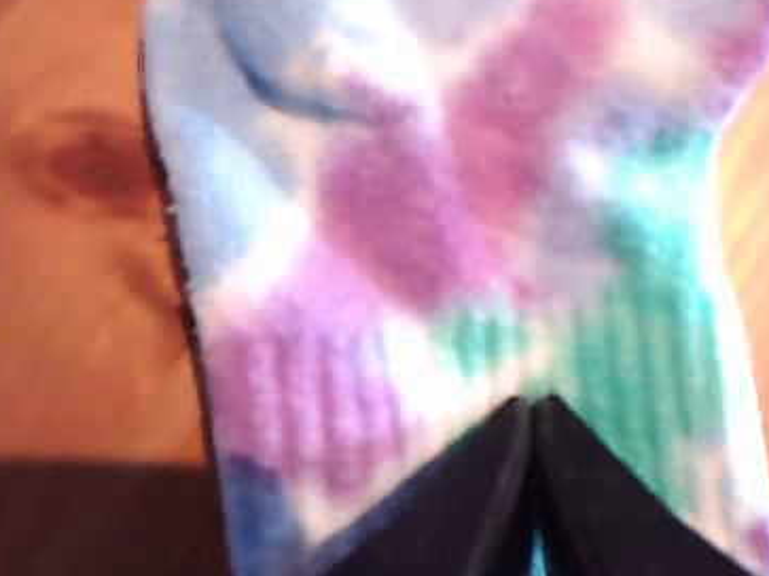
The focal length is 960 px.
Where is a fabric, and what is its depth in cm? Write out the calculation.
Pixel: (469, 5)
Edge pixels: (164, 155), (714, 155)
Size in the image = 714 - 164 = 550 px
True size ≈ 7.1 cm
Depth = focal length * true size / size in the image = 960 * 7.1 / 550 = 12.4 cm
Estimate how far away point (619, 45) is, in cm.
12.8
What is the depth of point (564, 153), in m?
0.13
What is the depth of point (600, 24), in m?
0.13
